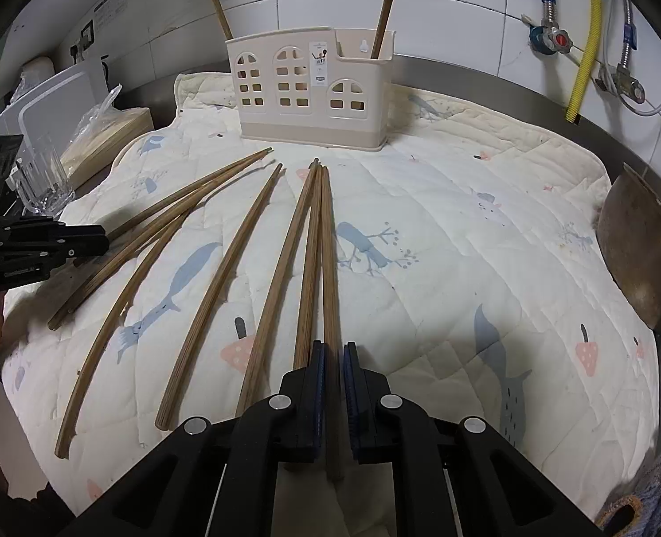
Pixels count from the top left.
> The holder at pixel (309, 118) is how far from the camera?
~10.7 inches
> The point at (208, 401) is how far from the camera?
~4.2 inches
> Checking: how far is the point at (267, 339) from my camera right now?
~5.1 inches
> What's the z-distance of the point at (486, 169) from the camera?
~10.6 inches
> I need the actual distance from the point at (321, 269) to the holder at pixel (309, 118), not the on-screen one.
~8.0 inches
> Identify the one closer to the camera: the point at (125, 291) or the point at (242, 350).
The point at (242, 350)
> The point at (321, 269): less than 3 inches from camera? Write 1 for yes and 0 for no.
0
